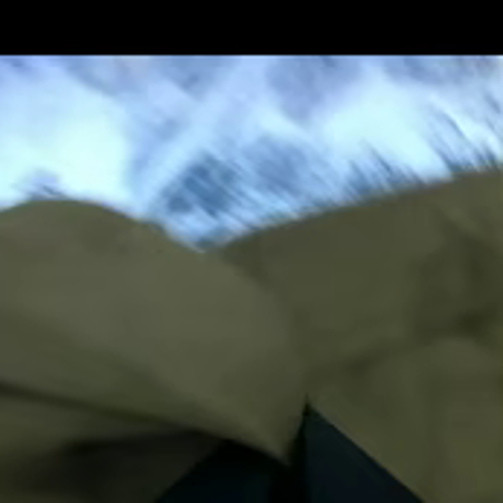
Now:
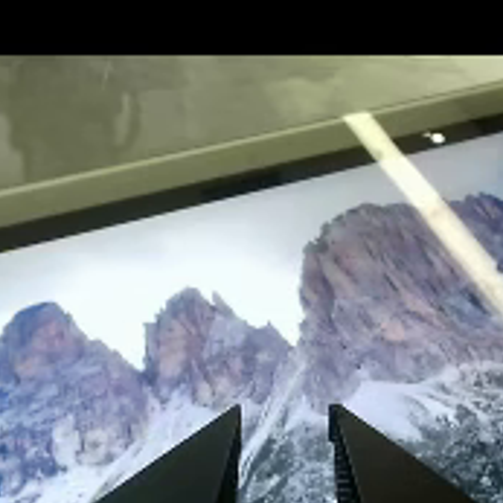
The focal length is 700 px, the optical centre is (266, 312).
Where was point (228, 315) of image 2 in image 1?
out of view
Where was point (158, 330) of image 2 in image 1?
out of view
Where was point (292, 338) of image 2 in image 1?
out of view
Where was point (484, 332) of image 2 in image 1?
out of view
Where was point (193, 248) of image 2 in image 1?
out of view
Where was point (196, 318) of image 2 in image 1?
out of view
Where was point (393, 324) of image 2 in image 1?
out of view
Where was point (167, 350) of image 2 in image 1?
out of view
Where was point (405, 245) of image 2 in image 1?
out of view
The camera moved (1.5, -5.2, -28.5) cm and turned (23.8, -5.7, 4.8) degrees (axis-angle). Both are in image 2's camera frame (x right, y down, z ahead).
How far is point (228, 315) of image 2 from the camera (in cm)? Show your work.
Match in image 1: out of view, so can't triangulate
Depth: about 76.3 cm
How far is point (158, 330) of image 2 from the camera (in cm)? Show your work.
Match in image 1: out of view, so can't triangulate
Depth: about 74.9 cm
